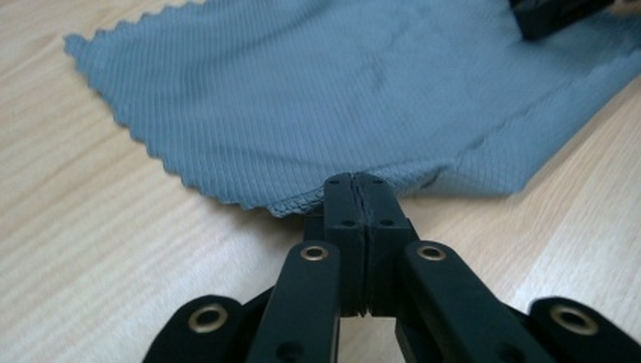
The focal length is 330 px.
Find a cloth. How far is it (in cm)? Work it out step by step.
Pixel: (340, 83)
Endpoints: (111, 108), (599, 108)
Span in pixels = 599 - 111 = 488 px
True span ≈ 24.1 cm
Distance from the camera = focal length * true span / span in pixels = 330 * 24.1 / 488 = 16.3 cm
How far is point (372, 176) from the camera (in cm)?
11.2
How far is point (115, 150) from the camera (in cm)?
15.2
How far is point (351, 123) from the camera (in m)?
0.158
